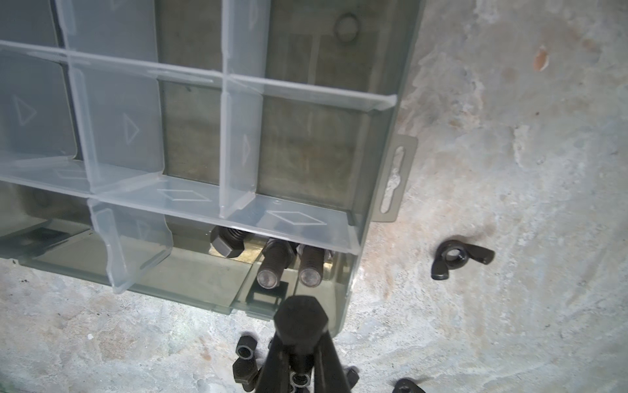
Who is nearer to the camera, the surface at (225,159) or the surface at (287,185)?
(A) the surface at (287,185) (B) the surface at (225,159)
(B) the surface at (225,159)

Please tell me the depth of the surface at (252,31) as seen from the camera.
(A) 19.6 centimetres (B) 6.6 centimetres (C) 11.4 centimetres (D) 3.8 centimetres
(C) 11.4 centimetres

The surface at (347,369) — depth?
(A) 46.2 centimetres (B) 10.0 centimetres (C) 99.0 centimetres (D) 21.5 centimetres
(D) 21.5 centimetres

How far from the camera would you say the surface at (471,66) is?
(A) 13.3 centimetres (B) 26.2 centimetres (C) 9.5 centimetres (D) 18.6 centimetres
(A) 13.3 centimetres

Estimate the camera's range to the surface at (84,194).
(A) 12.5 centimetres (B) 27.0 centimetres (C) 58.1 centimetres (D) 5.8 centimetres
(A) 12.5 centimetres

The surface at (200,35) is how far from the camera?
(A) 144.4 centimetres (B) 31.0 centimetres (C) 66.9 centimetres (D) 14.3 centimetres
(D) 14.3 centimetres

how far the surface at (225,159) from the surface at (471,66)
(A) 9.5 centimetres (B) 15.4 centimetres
(B) 15.4 centimetres

